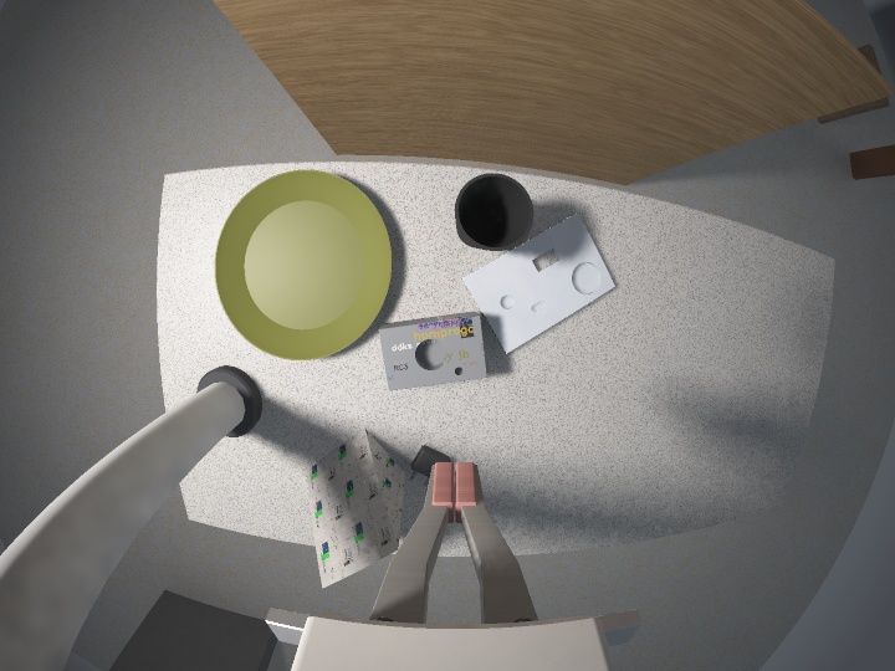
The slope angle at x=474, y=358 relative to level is 0°.
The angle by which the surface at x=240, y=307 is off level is 31°.
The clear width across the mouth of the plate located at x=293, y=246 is 21 cm.
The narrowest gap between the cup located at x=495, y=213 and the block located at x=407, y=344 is 7 cm.
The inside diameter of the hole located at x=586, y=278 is 4 cm.
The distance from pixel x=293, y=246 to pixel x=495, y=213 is 23 cm.
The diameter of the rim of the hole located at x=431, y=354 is 3 cm.
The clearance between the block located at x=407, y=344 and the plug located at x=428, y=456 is 9 cm.
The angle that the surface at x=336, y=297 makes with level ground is 0°.
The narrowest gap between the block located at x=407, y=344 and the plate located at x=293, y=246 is 1 cm.
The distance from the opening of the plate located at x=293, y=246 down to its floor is 2 cm.
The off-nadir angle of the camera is 10°.
